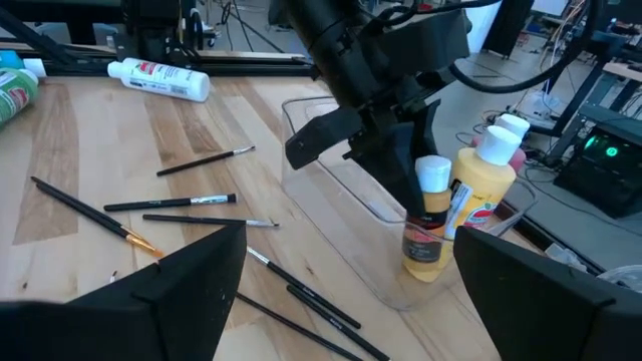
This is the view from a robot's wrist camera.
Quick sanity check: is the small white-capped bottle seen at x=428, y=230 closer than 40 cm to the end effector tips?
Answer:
yes
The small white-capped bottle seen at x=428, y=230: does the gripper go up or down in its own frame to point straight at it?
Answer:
down
